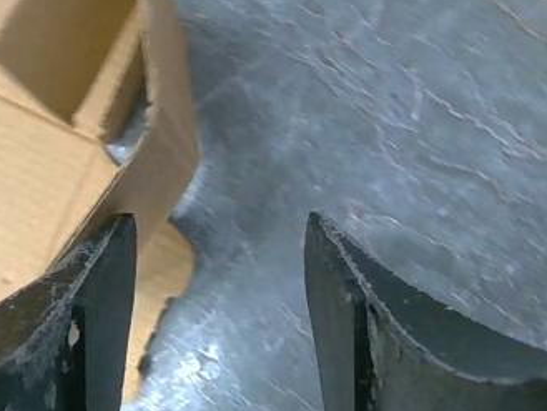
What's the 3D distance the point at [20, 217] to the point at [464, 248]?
approximately 14.7 cm

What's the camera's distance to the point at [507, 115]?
approximately 21.2 cm

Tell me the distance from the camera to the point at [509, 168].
approximately 21.3 cm

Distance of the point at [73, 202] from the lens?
approximately 21.5 cm

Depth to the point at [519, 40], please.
approximately 21.1 cm

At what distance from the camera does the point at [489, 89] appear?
approximately 21.2 cm

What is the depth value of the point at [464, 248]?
approximately 21.5 cm

